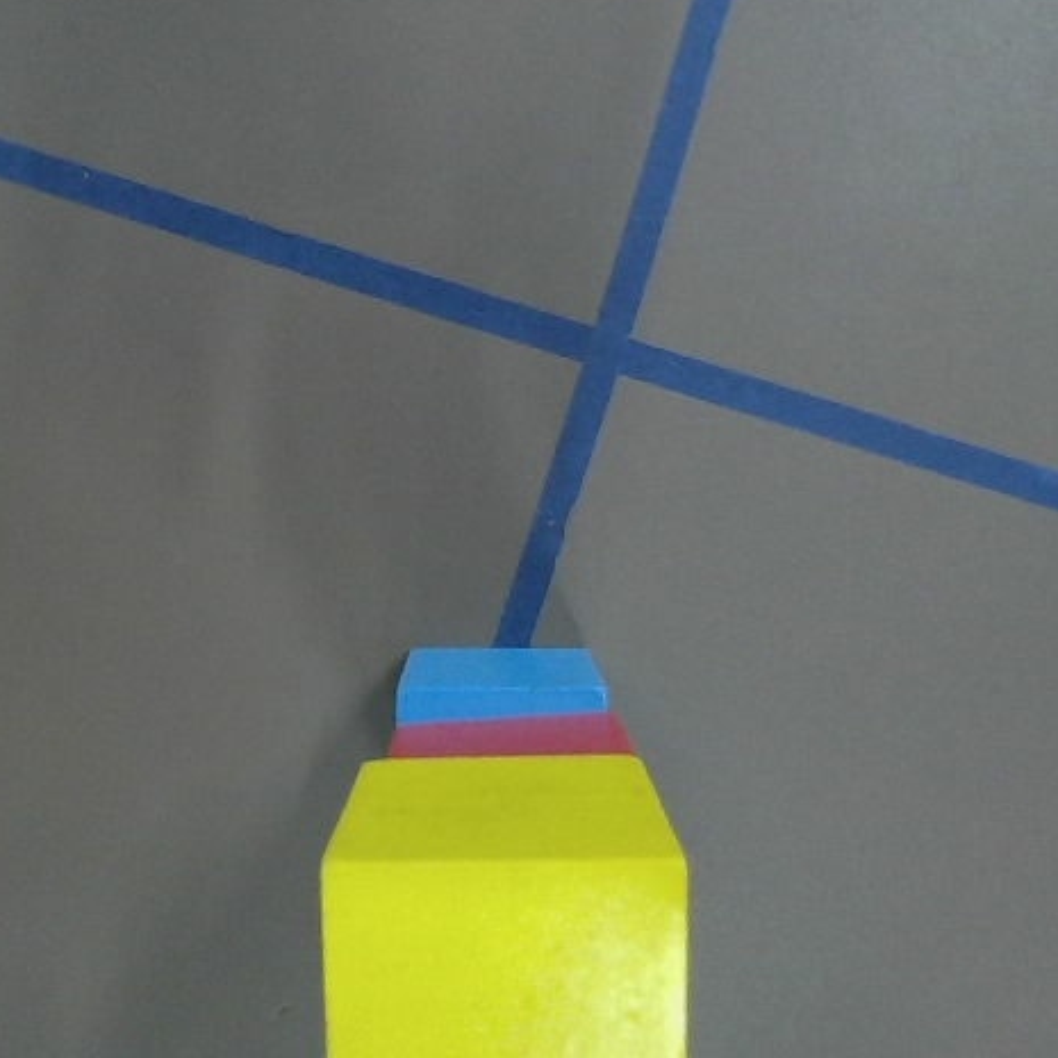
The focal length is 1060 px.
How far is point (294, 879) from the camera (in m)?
0.30
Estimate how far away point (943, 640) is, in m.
0.29
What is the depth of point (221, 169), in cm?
28.1
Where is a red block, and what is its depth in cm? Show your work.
Pixel: (581, 733)
Edges: (391, 741), (623, 732)
Span in pixels = √((623 − 391)² + (741 − 732)²) = 232 px
True span ≈ 4.9 cm
Depth = focal length × true span ÷ span in pixels = 1060 × 4.9 ÷ 232 = 22.4 cm
